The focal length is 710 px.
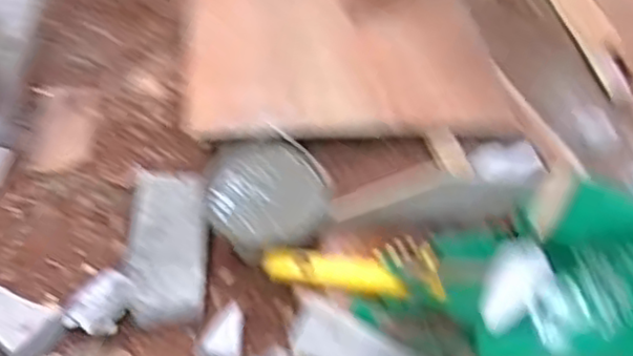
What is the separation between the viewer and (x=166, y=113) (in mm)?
1786

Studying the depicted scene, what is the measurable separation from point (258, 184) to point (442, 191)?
37.6 cm

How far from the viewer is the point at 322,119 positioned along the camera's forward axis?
69.37 inches

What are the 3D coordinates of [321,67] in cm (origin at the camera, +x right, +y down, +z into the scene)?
(1.4, -29.2, 187.7)

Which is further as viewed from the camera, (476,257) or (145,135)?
(145,135)

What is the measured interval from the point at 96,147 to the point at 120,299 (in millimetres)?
475

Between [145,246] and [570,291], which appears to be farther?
[145,246]

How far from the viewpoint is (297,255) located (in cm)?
138.4

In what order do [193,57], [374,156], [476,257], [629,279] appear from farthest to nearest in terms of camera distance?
[193,57], [374,156], [476,257], [629,279]

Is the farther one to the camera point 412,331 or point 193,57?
point 193,57

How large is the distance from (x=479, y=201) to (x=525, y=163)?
0.985ft

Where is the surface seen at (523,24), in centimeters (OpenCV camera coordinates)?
(63.5, -47.1, 218.4)

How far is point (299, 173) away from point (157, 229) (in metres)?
0.32

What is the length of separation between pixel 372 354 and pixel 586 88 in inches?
47.50

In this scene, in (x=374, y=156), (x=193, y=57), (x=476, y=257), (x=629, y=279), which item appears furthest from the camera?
(x=193, y=57)

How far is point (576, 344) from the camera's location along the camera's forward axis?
1240 millimetres

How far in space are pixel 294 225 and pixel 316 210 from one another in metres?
0.05

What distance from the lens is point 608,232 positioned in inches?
50.84

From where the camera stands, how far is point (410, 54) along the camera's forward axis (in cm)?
188.8

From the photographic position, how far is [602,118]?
78.11 inches

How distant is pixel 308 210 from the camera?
55.03 inches

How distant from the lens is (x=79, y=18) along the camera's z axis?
2002 mm

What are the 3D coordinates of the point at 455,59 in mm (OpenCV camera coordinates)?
(361, -309, 1848)
